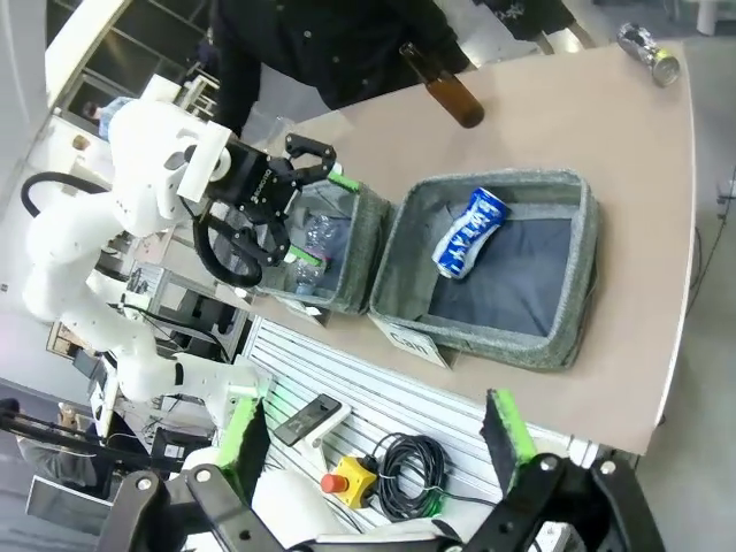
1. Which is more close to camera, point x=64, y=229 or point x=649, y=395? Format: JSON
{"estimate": "point x=649, y=395"}
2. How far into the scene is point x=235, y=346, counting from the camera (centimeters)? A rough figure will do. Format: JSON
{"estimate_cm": 258}
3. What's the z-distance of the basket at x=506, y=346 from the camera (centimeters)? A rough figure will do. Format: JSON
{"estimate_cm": 43}
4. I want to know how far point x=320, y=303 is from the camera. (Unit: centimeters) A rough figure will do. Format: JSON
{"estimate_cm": 70}
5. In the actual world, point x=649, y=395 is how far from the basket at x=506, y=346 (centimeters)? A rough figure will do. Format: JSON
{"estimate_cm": 18}
